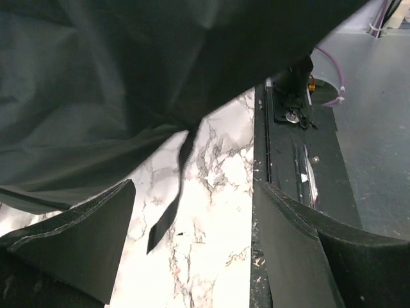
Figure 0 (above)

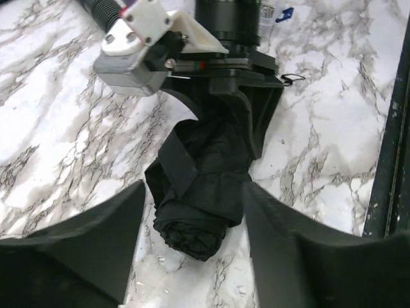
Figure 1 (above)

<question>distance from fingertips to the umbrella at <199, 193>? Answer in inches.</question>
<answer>2.4 in.</answer>
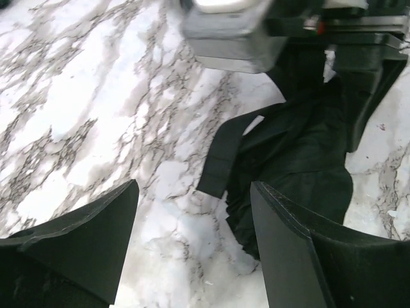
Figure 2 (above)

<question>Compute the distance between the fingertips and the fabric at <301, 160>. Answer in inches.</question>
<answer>3.1 in.</answer>
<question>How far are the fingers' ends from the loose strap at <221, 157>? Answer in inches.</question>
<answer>1.8 in.</answer>
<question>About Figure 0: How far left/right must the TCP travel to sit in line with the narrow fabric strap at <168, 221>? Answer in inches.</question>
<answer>Left by 1.9 in.</answer>
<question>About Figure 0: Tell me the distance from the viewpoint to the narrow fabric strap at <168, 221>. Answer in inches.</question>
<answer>14.0 in.</answer>
